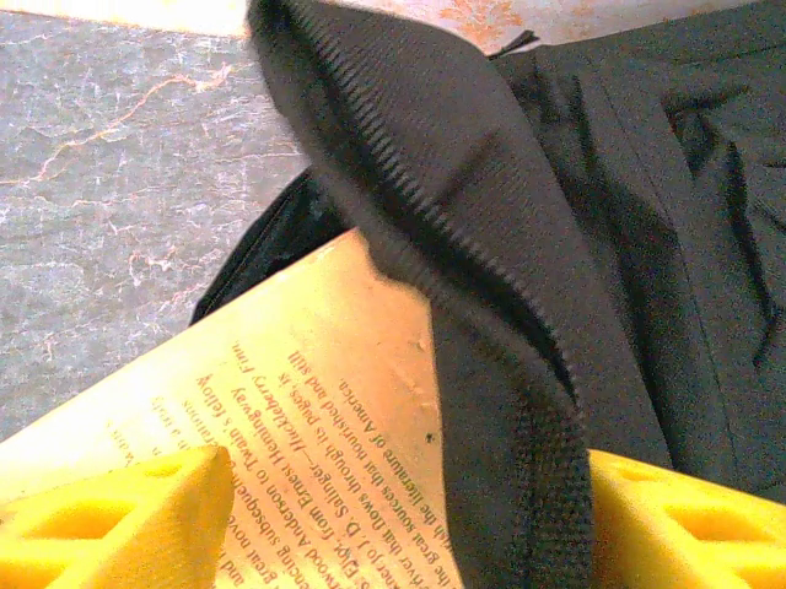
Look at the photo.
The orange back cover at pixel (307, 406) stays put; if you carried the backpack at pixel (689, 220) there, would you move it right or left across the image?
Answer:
Left.
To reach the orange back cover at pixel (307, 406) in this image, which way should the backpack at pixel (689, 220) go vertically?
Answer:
Down.
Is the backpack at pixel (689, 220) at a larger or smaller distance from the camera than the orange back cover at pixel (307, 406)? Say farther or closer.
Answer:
Farther.
